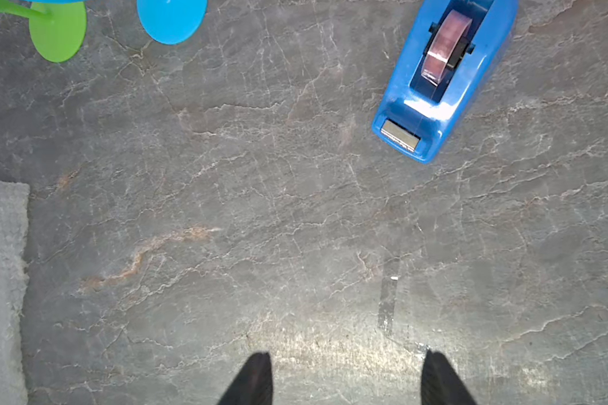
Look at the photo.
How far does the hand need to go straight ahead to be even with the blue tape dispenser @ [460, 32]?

About 0.17 meters.

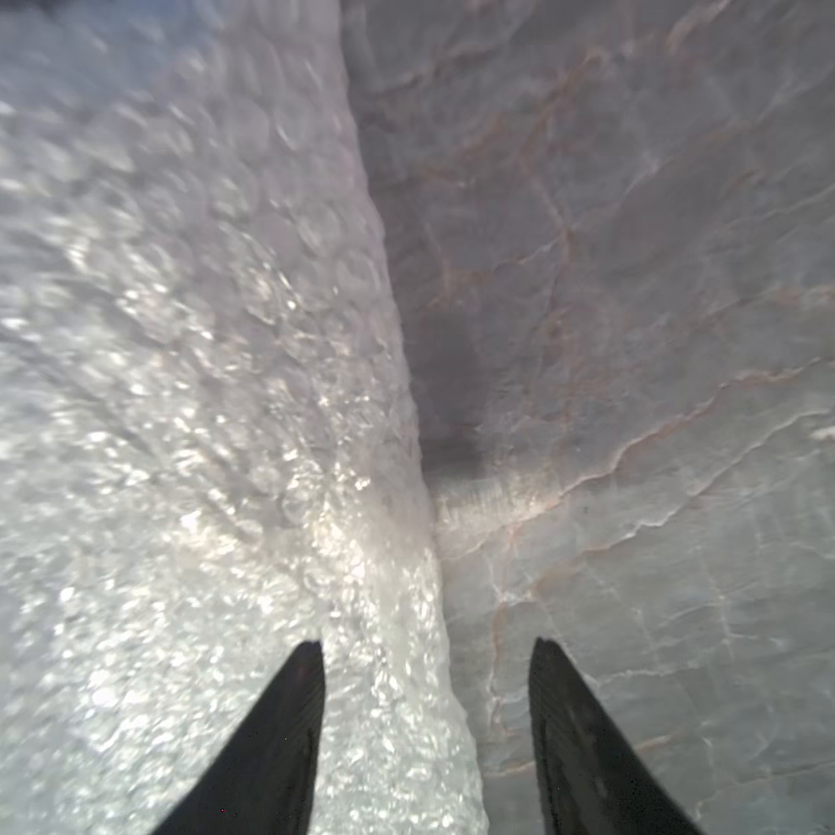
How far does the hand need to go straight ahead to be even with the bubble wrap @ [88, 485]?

About 0.04 meters.

